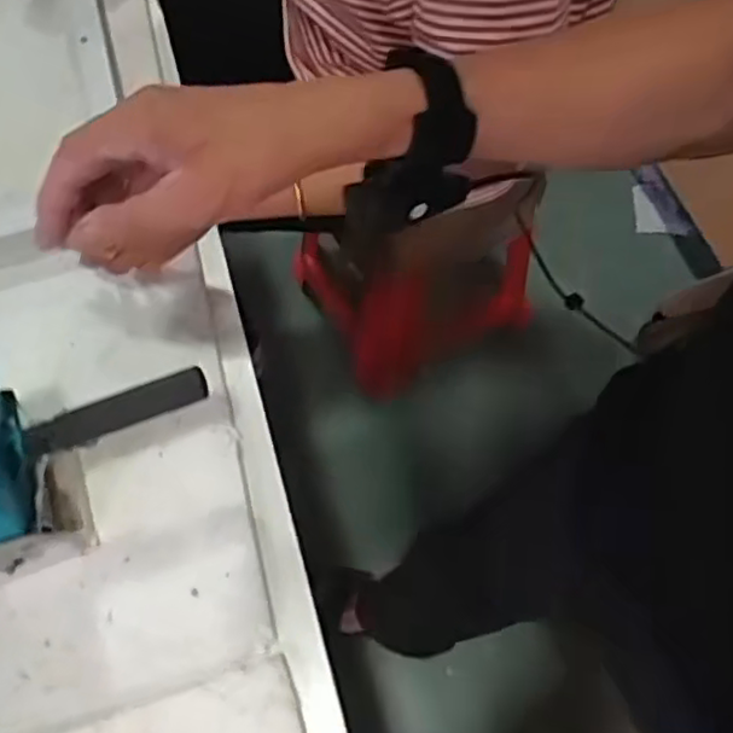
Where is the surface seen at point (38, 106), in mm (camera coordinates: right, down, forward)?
(-366, -288, 796)

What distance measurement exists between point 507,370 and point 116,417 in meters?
1.31

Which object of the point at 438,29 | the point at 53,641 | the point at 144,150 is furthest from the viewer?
the point at 438,29

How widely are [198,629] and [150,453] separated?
0.473 ft

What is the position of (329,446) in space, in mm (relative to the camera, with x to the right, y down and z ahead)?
(-74, 140, 1433)

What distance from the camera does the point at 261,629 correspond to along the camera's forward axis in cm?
60.7

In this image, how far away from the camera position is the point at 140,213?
0.36 meters

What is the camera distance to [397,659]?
139.9cm

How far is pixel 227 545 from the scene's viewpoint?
24.50 inches

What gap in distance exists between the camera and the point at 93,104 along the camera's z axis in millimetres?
770

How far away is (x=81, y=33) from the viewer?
2.505 ft

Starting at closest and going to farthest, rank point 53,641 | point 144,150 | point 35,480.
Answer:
point 144,150, point 35,480, point 53,641

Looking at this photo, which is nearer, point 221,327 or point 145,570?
point 145,570

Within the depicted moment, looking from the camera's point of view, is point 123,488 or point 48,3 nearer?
point 123,488

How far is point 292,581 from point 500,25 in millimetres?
511

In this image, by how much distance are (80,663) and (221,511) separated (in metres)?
0.15

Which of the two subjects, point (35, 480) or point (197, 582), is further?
point (197, 582)

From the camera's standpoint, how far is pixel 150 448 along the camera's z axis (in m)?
0.65

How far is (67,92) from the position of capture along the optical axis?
77.7 cm

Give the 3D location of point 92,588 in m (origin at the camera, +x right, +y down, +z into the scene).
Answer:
(-0.216, 0.172, 0.607)

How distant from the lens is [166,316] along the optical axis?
69.2 centimetres

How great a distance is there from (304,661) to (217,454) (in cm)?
17.1

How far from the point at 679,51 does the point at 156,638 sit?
52.3cm
